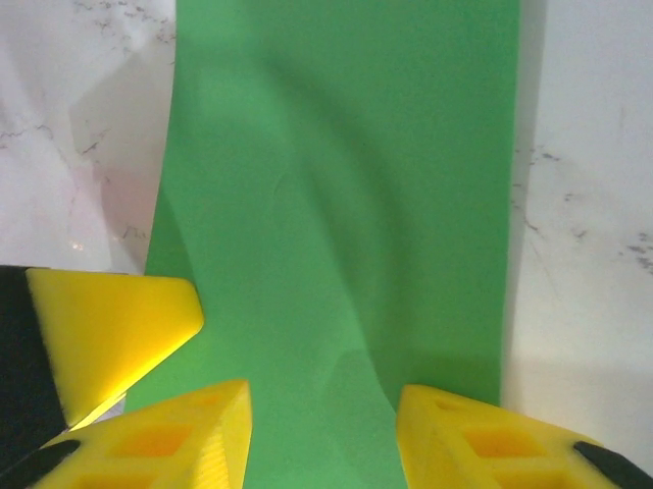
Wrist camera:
- sensor-to-point column 342, row 284 distance: 99 mm
- point column 398, row 147 camera distance: 86 mm
- lens-to-point column 534, row 360 distance: 76 mm
- point column 174, row 161 minus point column 374, row 43 depth: 43 mm
- point-to-point distance point column 174, row 161–point column 336, row 473: 105 mm
- larger camera distance point column 336, row 473 or point column 193, row 348: point column 193, row 348
- real distance point column 374, row 43 to point column 193, row 348: 107 mm
